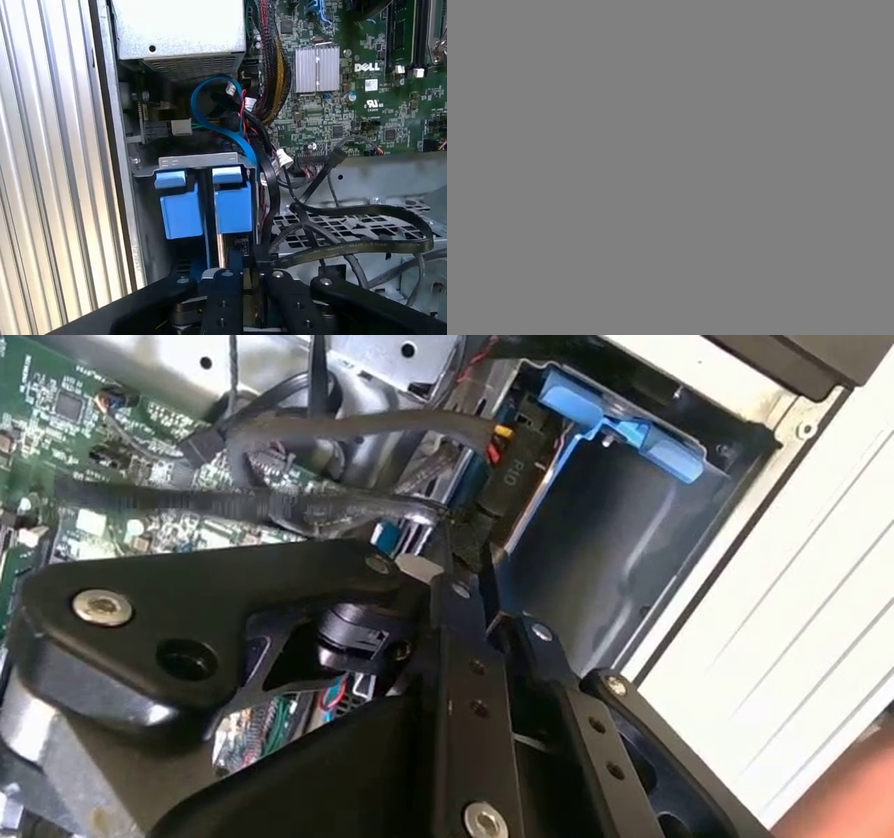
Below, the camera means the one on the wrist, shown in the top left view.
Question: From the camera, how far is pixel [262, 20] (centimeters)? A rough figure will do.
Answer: Pixel [262, 20] sits about 20 cm away.

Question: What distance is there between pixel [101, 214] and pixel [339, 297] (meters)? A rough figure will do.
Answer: About 0.29 m.

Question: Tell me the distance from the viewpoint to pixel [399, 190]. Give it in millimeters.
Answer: About 319 mm.

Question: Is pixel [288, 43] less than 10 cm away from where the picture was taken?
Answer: no

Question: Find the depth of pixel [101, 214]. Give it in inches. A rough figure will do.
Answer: I'd estimate 12 in.

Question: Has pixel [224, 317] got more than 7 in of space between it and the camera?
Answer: no

